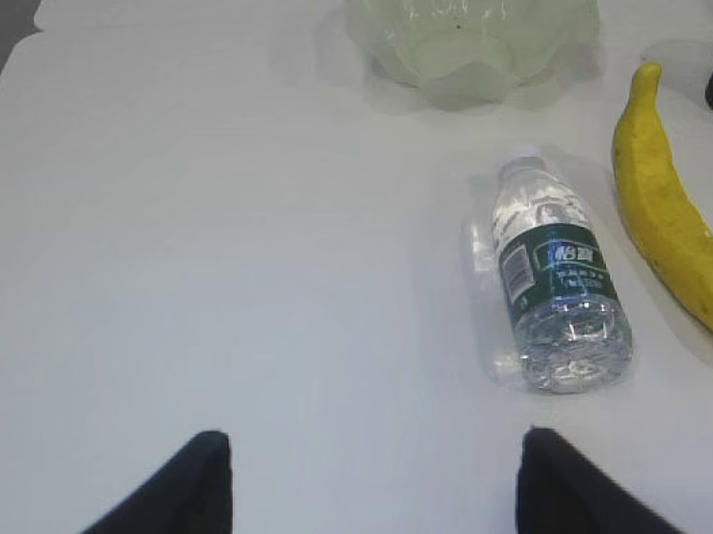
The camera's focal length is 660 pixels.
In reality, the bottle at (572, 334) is 6 centimeters wide.
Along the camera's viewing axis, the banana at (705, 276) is 39 centimeters out.
